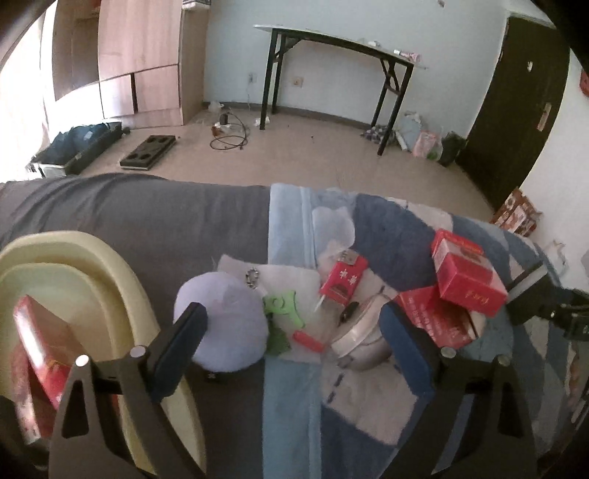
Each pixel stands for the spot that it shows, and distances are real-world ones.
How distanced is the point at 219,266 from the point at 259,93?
181.4 cm

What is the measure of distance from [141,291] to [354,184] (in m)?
1.15

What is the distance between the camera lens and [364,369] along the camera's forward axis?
11.3cm

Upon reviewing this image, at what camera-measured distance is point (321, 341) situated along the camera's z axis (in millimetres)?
135

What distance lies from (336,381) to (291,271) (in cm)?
8.4

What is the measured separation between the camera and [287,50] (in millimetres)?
1174

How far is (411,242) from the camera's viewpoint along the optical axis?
19.6 cm

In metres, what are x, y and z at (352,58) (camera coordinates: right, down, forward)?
(0.458, -1.377, 1.243)

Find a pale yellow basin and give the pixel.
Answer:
(92, 258)

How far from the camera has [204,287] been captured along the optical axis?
122 mm

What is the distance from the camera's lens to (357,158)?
4.371 feet

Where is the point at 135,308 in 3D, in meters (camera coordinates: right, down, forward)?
(-0.089, 0.039, 0.103)

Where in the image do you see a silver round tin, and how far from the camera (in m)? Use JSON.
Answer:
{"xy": [361, 338], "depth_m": 0.111}

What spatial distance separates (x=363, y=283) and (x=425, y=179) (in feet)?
5.12

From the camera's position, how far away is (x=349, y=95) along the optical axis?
58.89 inches

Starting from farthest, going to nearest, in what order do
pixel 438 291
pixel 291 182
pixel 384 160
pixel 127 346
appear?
pixel 384 160, pixel 291 182, pixel 438 291, pixel 127 346

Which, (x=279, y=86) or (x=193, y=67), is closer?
(x=193, y=67)

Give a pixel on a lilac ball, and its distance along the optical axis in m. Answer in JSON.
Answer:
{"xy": [220, 324], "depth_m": 0.110}

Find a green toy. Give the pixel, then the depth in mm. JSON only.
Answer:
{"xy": [283, 306], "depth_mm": 141}

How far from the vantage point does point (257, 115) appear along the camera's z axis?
152.6 centimetres

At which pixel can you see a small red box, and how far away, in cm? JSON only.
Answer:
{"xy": [344, 276], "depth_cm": 15.9}
